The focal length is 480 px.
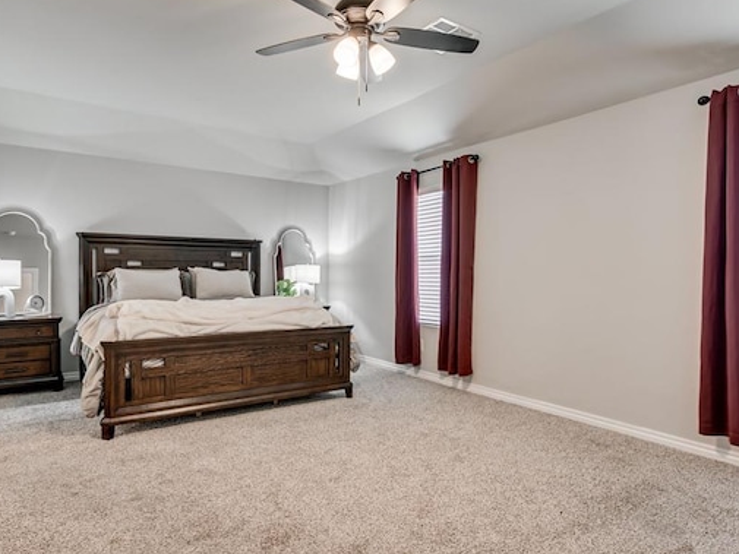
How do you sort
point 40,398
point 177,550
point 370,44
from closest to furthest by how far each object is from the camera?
point 177,550, point 370,44, point 40,398

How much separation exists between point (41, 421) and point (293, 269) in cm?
322

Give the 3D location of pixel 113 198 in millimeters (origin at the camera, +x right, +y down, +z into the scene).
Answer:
(-2863, -886, 5203)

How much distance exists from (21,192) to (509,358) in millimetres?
5087

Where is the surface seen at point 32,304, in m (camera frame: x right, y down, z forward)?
(-3.39, 0.28, 4.70)

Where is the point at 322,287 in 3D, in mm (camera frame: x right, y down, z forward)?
(-679, 142, 6833)

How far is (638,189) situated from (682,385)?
1.37 m

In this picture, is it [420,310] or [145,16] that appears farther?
[420,310]

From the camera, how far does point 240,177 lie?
6.13 meters

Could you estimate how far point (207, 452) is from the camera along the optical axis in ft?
9.77

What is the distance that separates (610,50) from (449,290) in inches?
98.0

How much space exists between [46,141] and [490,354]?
4947mm

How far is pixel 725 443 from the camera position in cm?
303

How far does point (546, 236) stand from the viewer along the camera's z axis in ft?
13.5

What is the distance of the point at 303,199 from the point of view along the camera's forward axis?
665 cm

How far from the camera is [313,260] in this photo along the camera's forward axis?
21.9 feet

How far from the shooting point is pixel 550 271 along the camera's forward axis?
4075 millimetres

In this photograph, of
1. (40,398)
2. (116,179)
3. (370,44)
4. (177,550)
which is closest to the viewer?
(177,550)

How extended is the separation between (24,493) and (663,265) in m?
4.05

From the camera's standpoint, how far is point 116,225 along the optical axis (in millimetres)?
5212

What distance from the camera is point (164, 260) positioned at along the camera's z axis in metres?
5.43

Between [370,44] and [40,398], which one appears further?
[40,398]

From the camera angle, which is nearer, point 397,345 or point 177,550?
point 177,550
